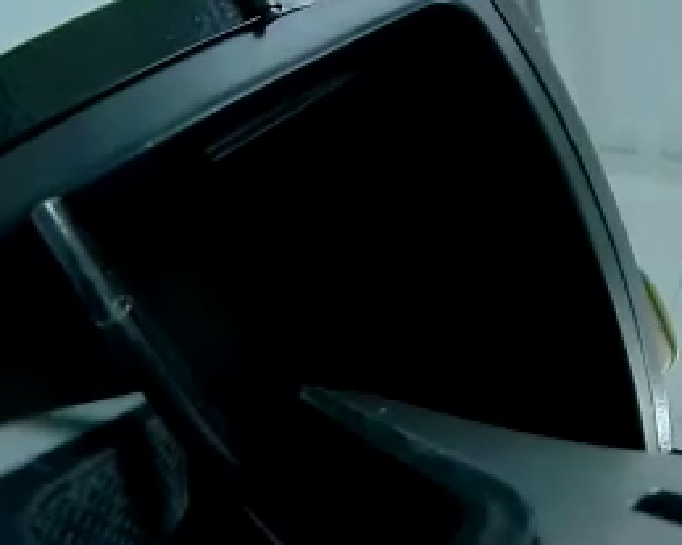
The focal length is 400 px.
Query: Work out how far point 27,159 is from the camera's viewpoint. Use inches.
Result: about 2.2in
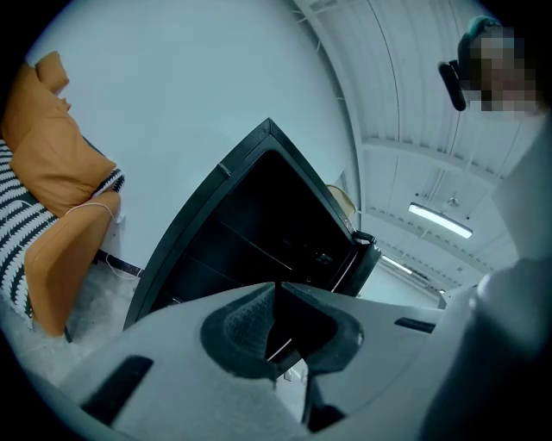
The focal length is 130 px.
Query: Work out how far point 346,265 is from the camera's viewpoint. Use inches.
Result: about 11.6in
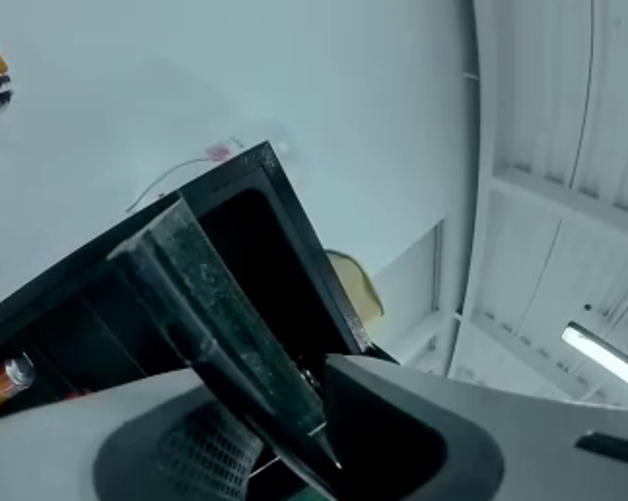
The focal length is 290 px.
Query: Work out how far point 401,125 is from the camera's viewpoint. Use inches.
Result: about 54.8in
